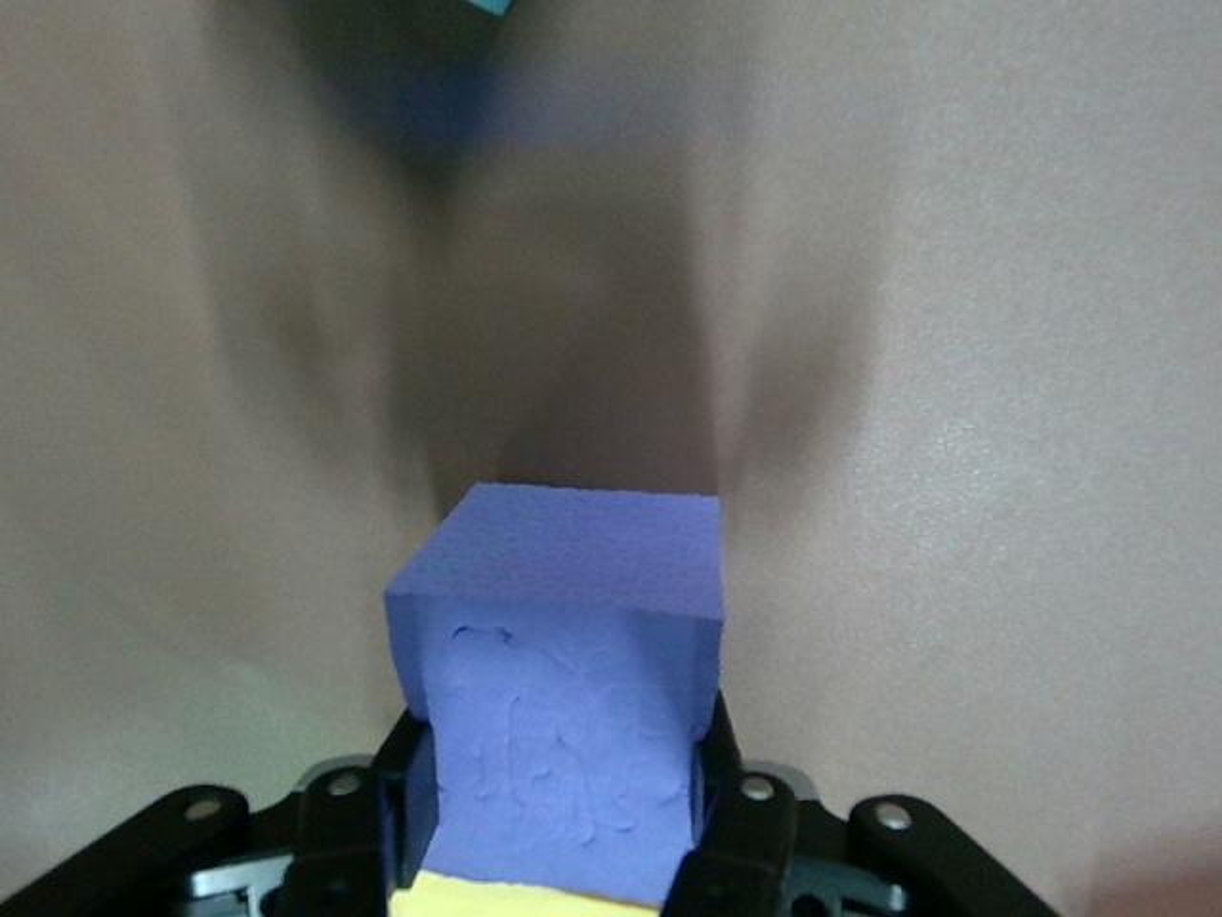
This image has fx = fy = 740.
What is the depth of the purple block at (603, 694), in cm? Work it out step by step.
True size ≈ 5.5 cm
Edge pixels: (402, 683), (713, 701)
Size in the image = sqrt((713 - 402)^2 + (701 - 683)^2) = 312 px
Depth = focal length * true size / size in the image = 740 * 5.5 / 312 = 13.0 cm
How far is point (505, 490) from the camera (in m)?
0.17
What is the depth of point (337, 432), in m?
0.18
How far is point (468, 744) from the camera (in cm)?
13.4
